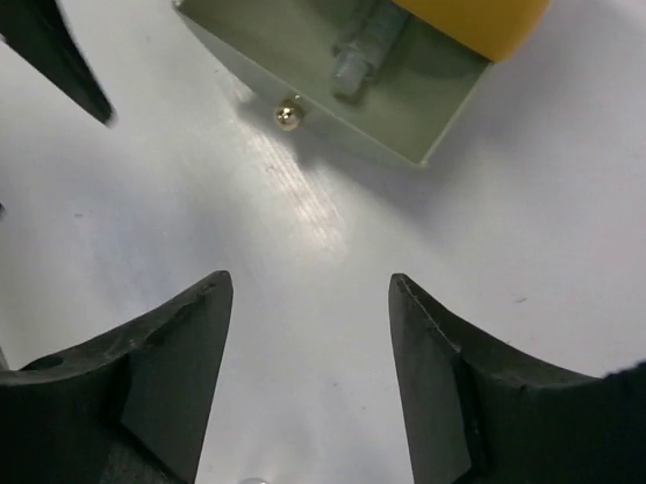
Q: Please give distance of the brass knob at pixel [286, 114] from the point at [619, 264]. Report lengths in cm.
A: Around 28.8 cm.
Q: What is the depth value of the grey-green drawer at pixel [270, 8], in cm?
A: Roughly 36.8 cm from the viewpoint.
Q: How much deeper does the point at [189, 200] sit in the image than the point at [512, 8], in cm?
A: 15.2 cm farther.
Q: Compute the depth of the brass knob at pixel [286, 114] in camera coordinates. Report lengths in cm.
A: Depth: 33.7 cm.
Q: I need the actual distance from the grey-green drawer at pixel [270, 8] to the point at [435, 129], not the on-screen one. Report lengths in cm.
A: Roughly 17.6 cm in a straight line.
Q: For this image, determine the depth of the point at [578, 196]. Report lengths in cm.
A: That's 37.0 cm.
